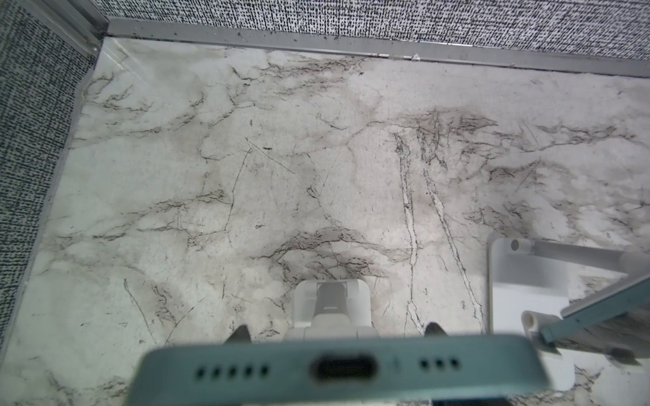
Looking through the camera, the spot at <420, 263> is about 8.0 inches away.
The spot at <366, 285> and the spot at <400, 314> sit about 1.5 inches from each other.
The spot at <341, 190> lies at a distance from the spot at <420, 263> of about 3.7 inches.
The distance between the lens and the spot at <366, 285> is 7.6 inches.
The spot at <341, 190> has a depth from the camera of 8.5 inches.
The image puts the spot at <519, 246> at a depth of 7.2 inches.
